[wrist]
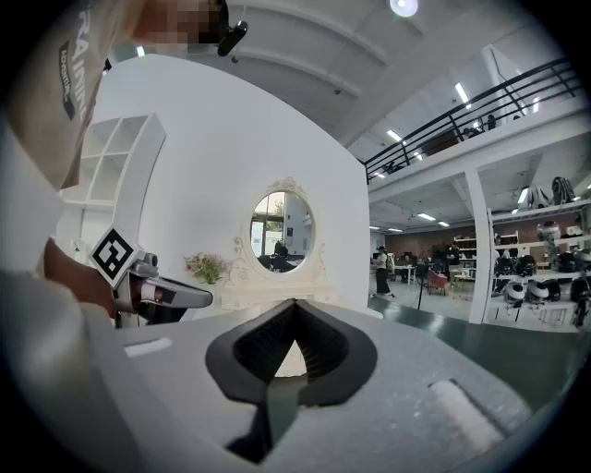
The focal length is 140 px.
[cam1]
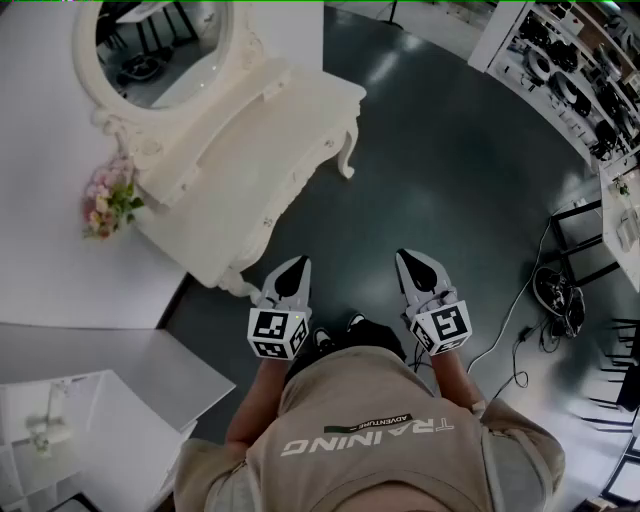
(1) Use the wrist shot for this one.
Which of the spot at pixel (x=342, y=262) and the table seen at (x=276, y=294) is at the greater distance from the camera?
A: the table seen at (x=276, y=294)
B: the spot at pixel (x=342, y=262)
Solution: B
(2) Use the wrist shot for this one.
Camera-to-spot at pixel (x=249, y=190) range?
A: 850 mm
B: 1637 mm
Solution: A
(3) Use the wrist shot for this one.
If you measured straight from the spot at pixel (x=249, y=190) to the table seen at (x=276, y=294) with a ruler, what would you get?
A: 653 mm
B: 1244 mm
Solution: A
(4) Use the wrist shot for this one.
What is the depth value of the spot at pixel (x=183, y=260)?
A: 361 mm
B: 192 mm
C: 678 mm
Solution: C
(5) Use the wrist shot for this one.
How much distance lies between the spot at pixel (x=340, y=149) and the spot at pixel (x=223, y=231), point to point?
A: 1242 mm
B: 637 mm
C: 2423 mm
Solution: A
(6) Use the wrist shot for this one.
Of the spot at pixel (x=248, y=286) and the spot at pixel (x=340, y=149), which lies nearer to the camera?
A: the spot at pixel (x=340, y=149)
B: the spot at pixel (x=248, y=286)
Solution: B
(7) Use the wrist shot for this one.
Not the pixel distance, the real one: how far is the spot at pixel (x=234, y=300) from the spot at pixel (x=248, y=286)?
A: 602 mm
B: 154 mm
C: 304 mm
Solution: B
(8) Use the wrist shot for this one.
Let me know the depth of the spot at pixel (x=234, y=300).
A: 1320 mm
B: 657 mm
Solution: B
